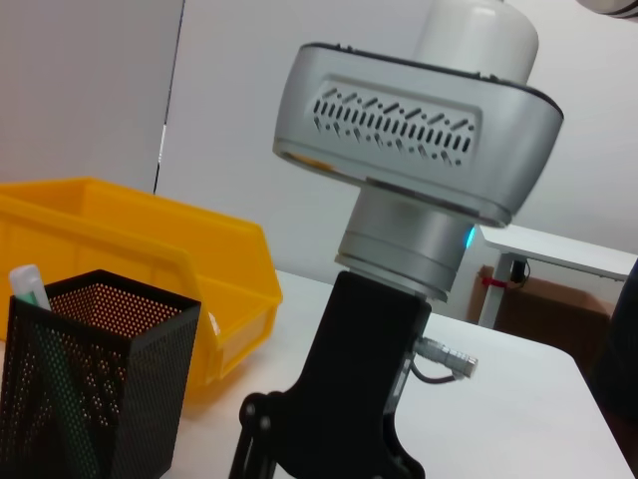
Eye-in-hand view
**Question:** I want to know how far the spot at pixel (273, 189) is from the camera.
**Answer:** Roughly 85.7 centimeters.

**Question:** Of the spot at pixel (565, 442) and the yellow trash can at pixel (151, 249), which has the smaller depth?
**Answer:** The yellow trash can at pixel (151, 249).

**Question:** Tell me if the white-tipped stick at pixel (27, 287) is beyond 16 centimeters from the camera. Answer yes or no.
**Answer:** Yes.

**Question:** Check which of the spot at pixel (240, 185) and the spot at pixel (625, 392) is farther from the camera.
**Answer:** The spot at pixel (625, 392).

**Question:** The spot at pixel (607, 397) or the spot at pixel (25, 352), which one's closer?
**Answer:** The spot at pixel (25, 352).

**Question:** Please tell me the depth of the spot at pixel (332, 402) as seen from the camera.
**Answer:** Roughly 26.3 centimeters.

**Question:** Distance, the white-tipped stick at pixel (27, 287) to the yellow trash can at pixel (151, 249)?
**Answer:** Roughly 12.0 centimeters.

